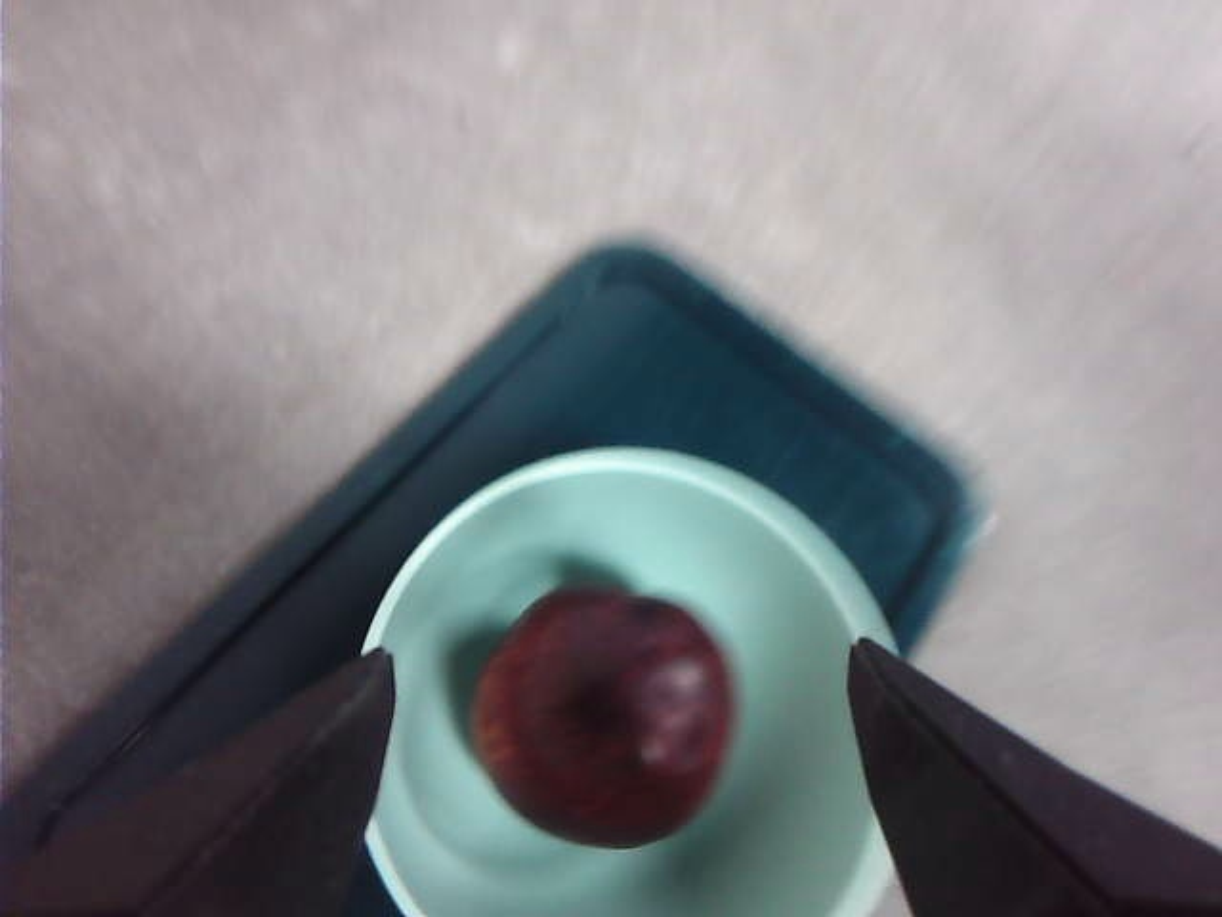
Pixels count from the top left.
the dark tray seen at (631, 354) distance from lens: 293 mm
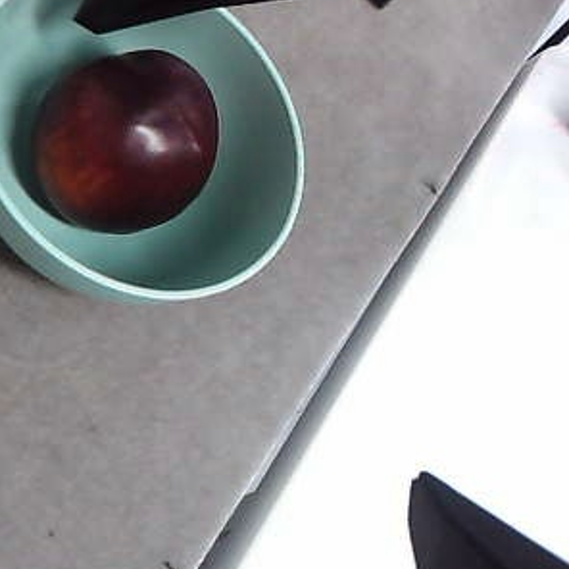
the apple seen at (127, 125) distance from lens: 274 mm
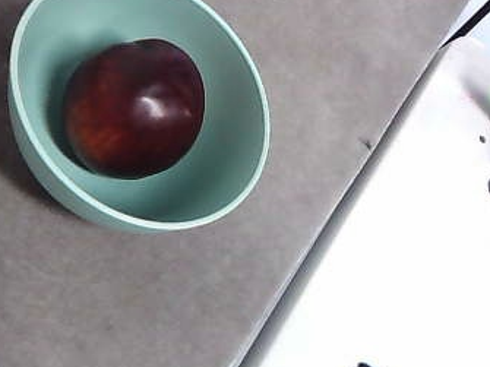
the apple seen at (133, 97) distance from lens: 275 mm
